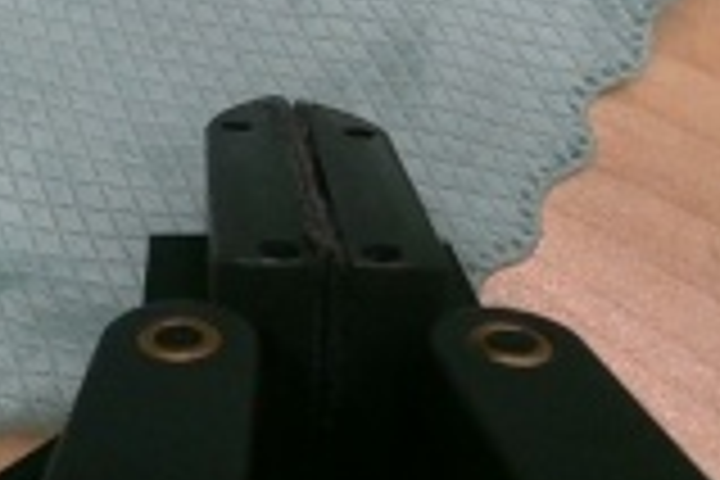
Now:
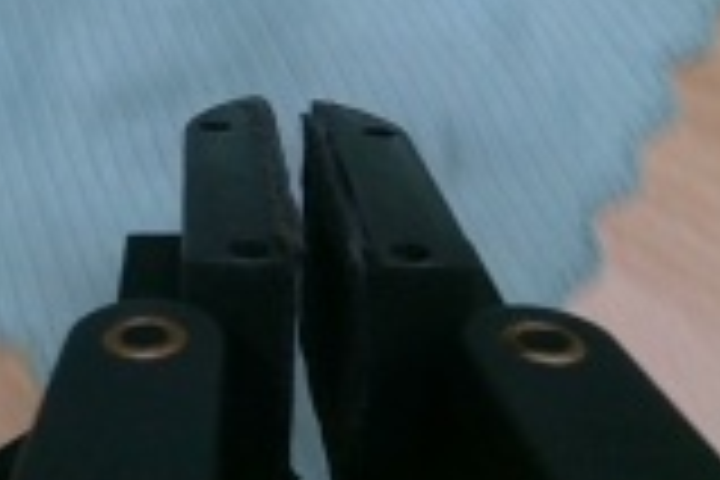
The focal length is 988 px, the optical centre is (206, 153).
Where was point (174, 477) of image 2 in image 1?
on the gripper
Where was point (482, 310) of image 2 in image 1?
on the gripper
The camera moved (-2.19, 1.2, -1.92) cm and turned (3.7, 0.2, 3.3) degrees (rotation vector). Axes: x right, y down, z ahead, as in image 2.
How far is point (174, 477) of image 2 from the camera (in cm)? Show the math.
Same point in image 1: it moves with the camera, so can't triangulate
Depth by eye ≈ 5.8 cm
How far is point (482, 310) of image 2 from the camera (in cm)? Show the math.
Same point in image 1: it moves with the camera, so can't triangulate
Depth by eye ≈ 7.6 cm
